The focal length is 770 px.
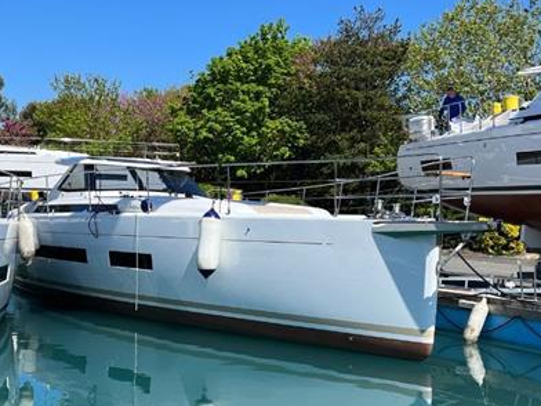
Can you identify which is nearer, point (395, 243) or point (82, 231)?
point (395, 243)

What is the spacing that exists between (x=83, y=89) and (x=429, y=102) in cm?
2174

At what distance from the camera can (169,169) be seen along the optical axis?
48.0 feet

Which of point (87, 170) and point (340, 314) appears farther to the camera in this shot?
point (87, 170)

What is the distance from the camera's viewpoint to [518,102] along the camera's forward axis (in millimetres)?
14933

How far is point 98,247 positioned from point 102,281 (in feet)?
2.21

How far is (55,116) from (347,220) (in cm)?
3163

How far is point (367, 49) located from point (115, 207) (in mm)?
14010

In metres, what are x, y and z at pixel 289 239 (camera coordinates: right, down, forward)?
(0.27, 0.55, 11.55)

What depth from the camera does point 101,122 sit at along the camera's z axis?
3732cm

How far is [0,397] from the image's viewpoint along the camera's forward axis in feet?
30.4

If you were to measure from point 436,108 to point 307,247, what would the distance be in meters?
15.9

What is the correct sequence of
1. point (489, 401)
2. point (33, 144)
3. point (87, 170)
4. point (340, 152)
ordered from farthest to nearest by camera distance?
point (33, 144) > point (340, 152) > point (87, 170) > point (489, 401)

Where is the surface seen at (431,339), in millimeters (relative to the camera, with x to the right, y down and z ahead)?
(2303, 1968, 11295)

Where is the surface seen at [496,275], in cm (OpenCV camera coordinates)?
(496, 163, 1759)

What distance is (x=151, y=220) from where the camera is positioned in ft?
42.6

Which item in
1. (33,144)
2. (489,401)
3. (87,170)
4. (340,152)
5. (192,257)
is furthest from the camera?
(33,144)

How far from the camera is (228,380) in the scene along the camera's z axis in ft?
33.9

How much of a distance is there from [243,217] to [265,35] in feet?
59.0

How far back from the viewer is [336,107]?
1006 inches

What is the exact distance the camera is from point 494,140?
13719 mm

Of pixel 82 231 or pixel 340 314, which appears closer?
pixel 340 314

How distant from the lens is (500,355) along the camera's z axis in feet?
41.0
